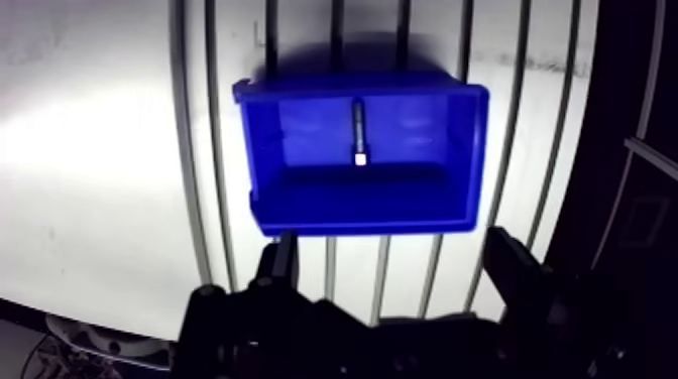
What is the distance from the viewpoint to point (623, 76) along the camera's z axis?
1.111 meters

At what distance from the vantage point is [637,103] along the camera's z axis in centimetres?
115.1

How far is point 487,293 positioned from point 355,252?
15.4 cm

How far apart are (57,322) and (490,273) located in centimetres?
55.1

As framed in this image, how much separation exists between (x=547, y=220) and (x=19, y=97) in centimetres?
54.0

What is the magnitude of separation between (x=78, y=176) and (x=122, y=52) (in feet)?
0.448

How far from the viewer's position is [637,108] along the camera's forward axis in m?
1.162

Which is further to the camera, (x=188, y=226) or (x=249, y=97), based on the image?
(x=188, y=226)

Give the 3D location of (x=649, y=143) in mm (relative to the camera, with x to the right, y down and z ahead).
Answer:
(1371, -211, 1197)

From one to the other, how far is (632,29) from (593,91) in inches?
12.40

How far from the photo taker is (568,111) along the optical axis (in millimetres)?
285

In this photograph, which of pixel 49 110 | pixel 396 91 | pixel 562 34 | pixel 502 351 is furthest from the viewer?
pixel 49 110

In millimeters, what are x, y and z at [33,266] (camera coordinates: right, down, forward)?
(-373, 94, 388)

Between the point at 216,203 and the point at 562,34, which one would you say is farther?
the point at 216,203

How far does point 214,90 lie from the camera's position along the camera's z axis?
11.91 inches

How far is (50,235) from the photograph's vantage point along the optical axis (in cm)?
36.3

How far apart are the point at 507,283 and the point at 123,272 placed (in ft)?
1.249

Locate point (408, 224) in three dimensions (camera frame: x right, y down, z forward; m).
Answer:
(0.058, 0.021, 0.265)

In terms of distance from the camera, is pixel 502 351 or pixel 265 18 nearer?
pixel 502 351

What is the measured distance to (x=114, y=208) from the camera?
34.1 cm

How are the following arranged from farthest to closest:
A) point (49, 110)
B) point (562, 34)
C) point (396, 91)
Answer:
point (49, 110) > point (562, 34) > point (396, 91)

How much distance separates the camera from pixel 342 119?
30.3 centimetres

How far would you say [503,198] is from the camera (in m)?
0.326
